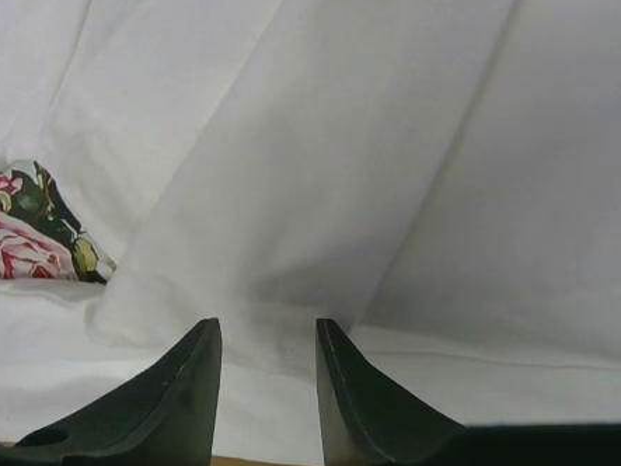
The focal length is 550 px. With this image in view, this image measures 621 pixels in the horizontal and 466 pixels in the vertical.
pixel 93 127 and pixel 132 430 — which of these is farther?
pixel 93 127

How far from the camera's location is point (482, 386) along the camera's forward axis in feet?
0.55

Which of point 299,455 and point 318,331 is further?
point 299,455

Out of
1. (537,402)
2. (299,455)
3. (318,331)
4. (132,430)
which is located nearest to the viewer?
(132,430)

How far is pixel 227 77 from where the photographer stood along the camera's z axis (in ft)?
0.51

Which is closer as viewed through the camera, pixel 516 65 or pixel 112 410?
pixel 112 410

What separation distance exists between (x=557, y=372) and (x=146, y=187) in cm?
13.8

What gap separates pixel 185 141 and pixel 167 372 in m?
0.09

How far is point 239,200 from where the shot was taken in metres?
0.17

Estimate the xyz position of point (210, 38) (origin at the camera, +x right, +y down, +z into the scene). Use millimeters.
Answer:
(-27, -53, 151)

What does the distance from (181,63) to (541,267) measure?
0.11 meters

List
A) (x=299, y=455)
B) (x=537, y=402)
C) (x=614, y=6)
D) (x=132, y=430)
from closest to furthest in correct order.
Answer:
(x=132, y=430)
(x=614, y=6)
(x=537, y=402)
(x=299, y=455)

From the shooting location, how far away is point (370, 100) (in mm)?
143

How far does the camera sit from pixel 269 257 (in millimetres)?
169

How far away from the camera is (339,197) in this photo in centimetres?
15.6

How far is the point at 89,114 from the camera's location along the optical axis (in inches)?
6.92

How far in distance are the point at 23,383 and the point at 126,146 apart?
6.02 inches

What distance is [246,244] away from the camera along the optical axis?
0.17 m

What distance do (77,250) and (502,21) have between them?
0.16 m

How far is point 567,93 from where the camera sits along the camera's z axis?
0.414 feet

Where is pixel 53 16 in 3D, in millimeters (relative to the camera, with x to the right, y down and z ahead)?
(-78, -66, 166)

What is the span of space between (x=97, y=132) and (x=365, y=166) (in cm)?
8.9

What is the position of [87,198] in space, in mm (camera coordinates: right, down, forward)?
(-78, -12, 189)
